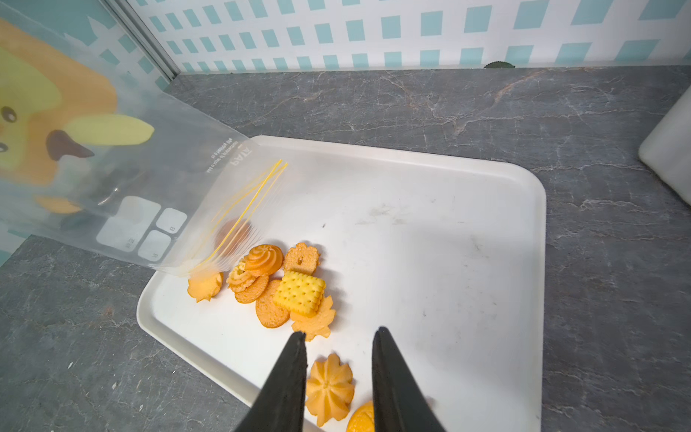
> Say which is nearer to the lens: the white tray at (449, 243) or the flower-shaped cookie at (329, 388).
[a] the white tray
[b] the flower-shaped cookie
b
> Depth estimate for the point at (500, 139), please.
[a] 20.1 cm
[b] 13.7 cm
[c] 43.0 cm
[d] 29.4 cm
d
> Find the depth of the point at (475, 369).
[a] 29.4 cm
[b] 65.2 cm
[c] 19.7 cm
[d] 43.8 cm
c
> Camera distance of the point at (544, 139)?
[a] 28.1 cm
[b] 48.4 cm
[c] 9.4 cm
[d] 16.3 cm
a
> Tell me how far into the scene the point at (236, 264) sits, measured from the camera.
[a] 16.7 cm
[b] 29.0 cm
b
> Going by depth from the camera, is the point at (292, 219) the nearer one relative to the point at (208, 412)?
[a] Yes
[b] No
b
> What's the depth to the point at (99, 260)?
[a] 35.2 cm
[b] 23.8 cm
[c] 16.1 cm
a
